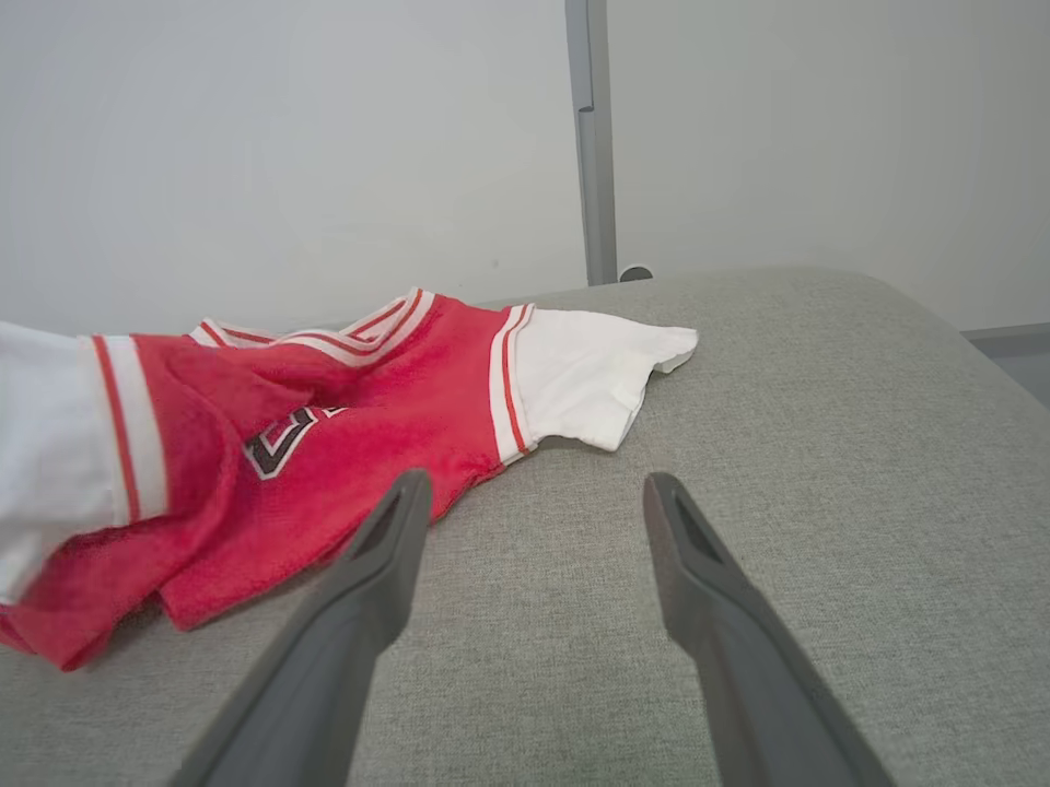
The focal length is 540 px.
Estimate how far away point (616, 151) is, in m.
0.611
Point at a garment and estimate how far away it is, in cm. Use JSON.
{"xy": [247, 438], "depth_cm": 25.8}
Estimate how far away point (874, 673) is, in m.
0.184
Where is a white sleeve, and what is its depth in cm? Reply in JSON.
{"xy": [23, 490], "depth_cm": 18.6}
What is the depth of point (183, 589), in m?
0.223
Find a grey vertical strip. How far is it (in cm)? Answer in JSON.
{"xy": [592, 39], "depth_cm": 52.7}
